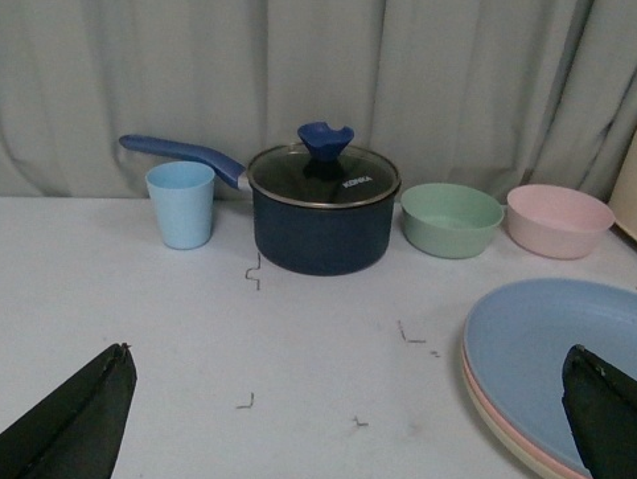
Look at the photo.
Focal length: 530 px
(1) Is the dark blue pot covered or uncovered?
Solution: Covered with a lid
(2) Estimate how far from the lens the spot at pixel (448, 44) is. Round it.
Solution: around 23 inches
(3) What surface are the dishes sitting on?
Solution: A white tabletop
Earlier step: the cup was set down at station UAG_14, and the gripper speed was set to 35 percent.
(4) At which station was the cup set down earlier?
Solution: The cup was set down at station UAG_14.
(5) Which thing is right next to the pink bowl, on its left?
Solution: The green bowl is just to the left of the pink bowl.
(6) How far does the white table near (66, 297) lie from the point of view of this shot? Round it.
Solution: around 21 inches
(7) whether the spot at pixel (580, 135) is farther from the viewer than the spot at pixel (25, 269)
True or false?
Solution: true
